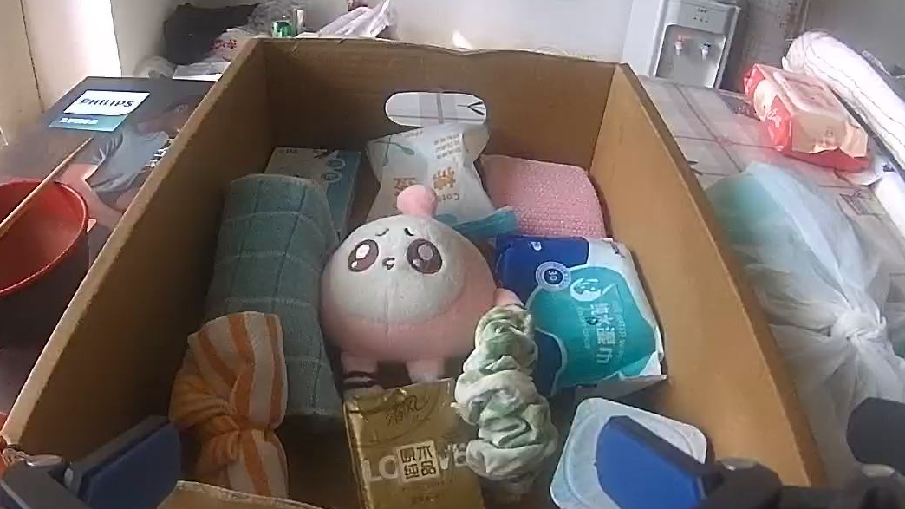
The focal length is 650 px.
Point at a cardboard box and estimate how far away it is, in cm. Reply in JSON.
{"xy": [721, 305], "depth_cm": 27.1}
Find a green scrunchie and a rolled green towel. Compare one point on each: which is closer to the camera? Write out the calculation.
Green scrunchie: pixel (504, 383), depth ≈ 26.8 cm
Rolled green towel: pixel (270, 270), depth ≈ 34.1 cm
Depths: 26.8 < 34.1
Closer: green scrunchie
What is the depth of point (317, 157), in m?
0.51
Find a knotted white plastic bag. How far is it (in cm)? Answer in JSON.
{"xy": [817, 288], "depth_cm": 30.0}
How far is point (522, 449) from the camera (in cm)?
26.3
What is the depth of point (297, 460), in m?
0.30
